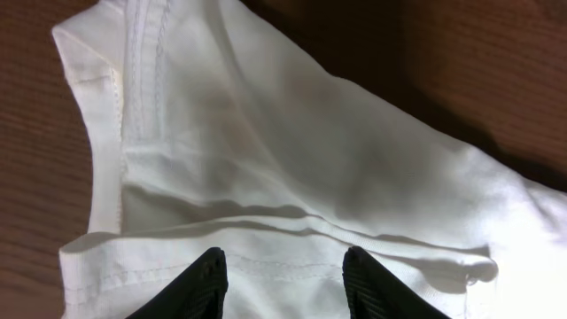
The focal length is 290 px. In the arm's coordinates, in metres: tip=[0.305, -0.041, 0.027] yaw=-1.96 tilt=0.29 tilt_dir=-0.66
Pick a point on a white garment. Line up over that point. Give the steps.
White garment: at (262, 163)
Spot straight below the gripper: (277, 221)
Gap right in the image ≈ -0.007 m
Gap up in the image ≈ 0.026 m
Image right, in the arm's axes = (cos(yaw), sin(yaw)) = (cos(-1.96), sin(-1.96)) = (-0.379, -0.925)
Image up, in the arm's axes = (-sin(yaw), cos(yaw)) = (0.925, -0.379)
Move = gap right × image right + gap up × image up = -0.007 × (-0.379, -0.925) + 0.026 × (0.925, -0.379) = (0.027, -0.003) m
Target = tip + move = (0.305, -0.041) + (0.027, -0.003) = (0.332, -0.044) m
Length of the move = √(0.027² + (-0.003)²) = 0.027 m
Lined up already (within 0.02 m)? 0.027 ≥ 0.02, so no
